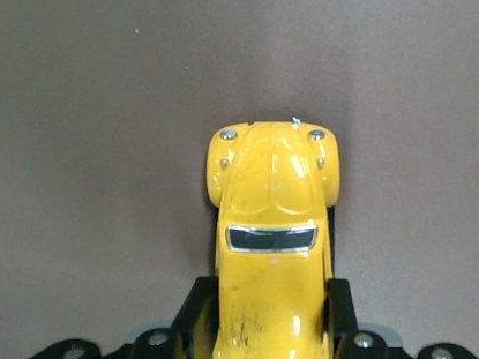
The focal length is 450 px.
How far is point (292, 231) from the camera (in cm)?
14.2
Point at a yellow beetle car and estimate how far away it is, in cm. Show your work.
Position in the image: (271, 171)
Edge pixels: (216, 260), (331, 260)
Span in pixels = 331 − 216 = 115 px
Actual span ≈ 3.8 cm
Distance = focal length × actual span / span in pixels = 450 × 3.8 / 115 = 14.9 cm
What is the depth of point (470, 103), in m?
0.179
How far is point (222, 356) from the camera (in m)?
0.143
